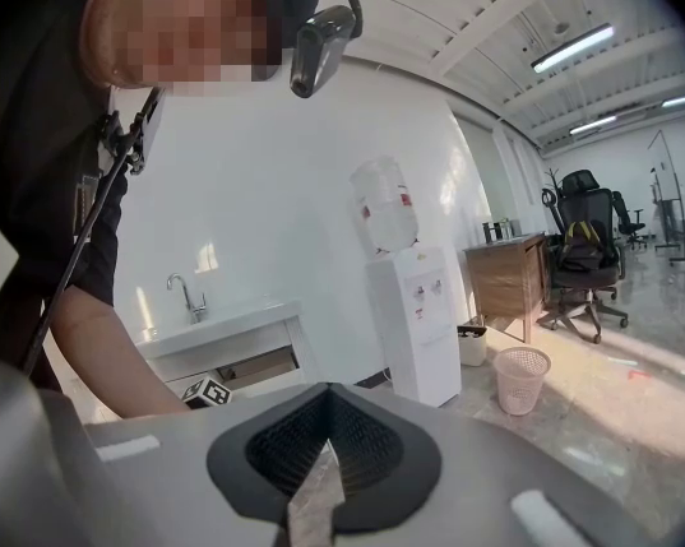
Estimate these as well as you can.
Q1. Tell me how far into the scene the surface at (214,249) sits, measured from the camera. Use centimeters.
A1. About 93.0 cm.

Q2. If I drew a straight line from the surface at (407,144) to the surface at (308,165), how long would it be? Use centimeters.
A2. It's about 93.6 cm.

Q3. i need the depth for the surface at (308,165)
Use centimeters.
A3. I'd estimate 115.2 cm.

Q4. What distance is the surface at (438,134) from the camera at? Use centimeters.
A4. The depth is 165.5 cm.

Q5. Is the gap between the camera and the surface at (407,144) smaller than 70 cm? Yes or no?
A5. no

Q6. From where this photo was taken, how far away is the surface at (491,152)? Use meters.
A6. 2.462 m.

